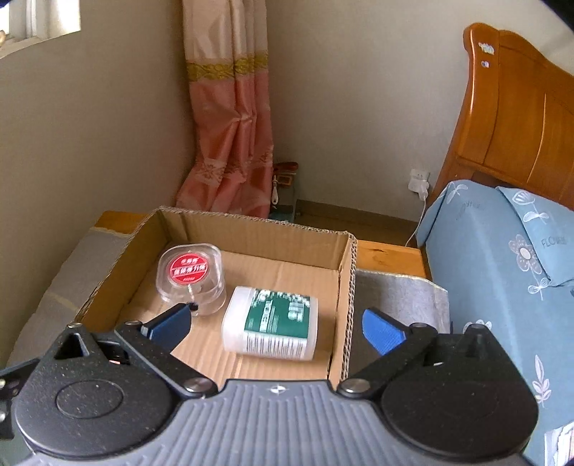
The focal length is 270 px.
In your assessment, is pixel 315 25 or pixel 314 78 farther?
pixel 314 78

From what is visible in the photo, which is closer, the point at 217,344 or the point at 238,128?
the point at 217,344

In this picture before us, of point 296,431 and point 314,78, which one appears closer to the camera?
point 296,431

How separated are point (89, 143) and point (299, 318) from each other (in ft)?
1.648

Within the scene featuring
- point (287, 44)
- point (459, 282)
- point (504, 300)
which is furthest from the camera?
point (287, 44)

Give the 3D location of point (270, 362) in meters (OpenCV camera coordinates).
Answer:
(-0.009, 0.114, 0.244)

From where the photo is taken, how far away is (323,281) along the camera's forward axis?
12.70 inches

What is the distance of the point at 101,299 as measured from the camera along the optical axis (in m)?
0.232

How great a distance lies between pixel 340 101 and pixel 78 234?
93.2cm

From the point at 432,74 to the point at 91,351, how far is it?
109.7 cm

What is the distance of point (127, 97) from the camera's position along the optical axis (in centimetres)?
46.2

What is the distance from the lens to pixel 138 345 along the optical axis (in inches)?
2.87

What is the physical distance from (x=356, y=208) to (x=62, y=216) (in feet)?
3.712

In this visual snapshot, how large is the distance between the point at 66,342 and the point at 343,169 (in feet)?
3.709

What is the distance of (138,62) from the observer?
0.447 meters

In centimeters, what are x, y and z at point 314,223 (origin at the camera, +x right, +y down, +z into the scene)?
(15.9, -10.2, 119.3)

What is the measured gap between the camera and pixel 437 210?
0.855 m

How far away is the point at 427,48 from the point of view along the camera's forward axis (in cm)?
63.4

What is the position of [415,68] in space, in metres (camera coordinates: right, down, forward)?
(0.488, -0.636, 0.706)

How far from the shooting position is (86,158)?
0.405 m

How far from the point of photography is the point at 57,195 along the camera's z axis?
0.350 m

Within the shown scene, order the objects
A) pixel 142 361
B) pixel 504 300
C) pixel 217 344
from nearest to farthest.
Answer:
pixel 142 361 < pixel 217 344 < pixel 504 300

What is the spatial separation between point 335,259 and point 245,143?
0.565 meters
